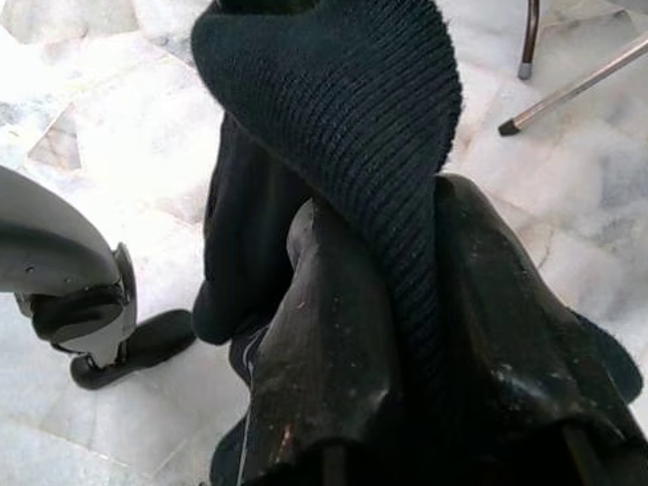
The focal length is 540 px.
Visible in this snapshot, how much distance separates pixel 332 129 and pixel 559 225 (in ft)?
3.11

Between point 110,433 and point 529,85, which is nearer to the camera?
point 110,433

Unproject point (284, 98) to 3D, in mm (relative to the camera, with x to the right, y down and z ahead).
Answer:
(-5, -19, 71)

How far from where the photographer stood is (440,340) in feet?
0.20

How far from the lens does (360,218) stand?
66 mm

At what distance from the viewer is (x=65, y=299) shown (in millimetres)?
452

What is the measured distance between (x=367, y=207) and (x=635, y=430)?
0.161 ft

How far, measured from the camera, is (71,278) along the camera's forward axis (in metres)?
0.43

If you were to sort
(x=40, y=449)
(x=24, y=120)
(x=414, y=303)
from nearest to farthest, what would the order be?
(x=414, y=303), (x=40, y=449), (x=24, y=120)

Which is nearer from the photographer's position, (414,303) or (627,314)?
(414,303)

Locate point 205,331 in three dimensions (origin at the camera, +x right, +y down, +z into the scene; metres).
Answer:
(-0.041, 0.031, 0.185)

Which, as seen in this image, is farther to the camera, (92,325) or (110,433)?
(110,433)

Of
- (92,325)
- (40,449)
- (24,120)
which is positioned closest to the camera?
(92,325)

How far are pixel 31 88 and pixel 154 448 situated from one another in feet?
2.24

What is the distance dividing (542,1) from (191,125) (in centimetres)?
77.7

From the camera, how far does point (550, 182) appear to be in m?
0.95

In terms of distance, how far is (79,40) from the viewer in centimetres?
103.4

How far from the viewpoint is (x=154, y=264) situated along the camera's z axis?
0.86 m

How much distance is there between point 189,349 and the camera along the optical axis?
2.656ft

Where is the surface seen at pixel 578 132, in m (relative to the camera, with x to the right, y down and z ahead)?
(0.482, -0.211, 0.999)

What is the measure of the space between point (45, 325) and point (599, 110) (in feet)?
3.32

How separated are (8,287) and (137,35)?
79.9cm

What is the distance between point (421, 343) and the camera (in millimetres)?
61
